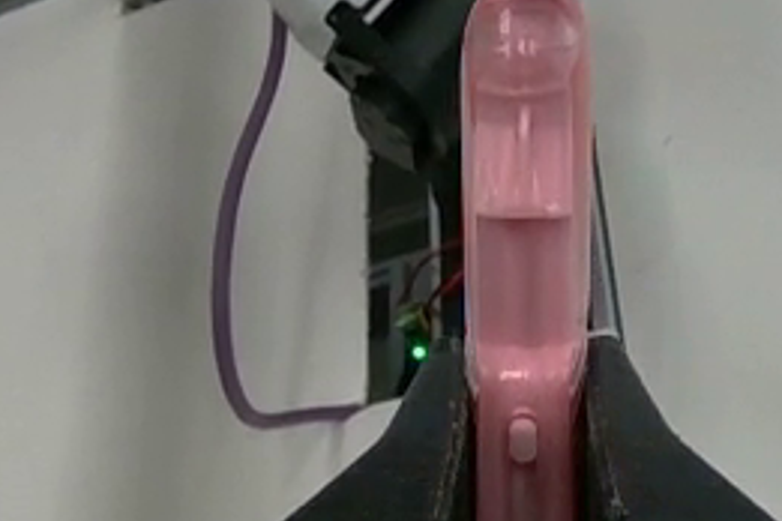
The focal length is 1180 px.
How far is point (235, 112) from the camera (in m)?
0.713
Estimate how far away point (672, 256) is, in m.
0.545
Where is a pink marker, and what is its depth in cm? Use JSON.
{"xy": [525, 232], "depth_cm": 12.5}
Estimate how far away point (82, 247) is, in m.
0.694
